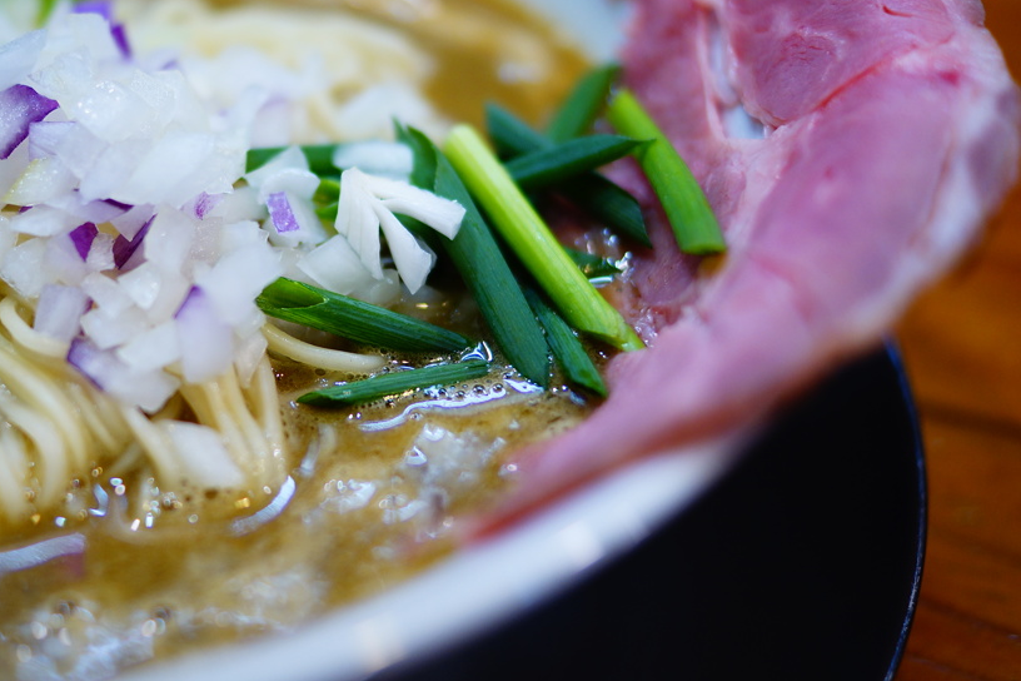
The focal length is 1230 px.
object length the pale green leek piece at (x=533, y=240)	3.8 cm
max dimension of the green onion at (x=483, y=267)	3.9 cm
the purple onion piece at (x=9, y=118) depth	16.4 cm
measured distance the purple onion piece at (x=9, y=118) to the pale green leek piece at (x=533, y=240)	7.2 cm
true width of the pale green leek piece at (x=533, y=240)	0.6 cm
